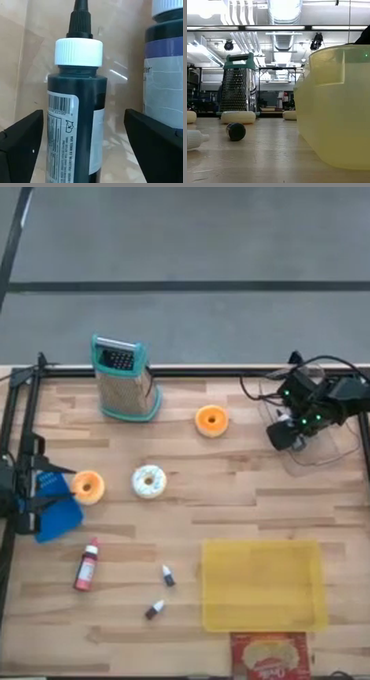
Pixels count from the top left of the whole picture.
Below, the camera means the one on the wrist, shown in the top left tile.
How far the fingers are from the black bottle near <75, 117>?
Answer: 27 millimeters.
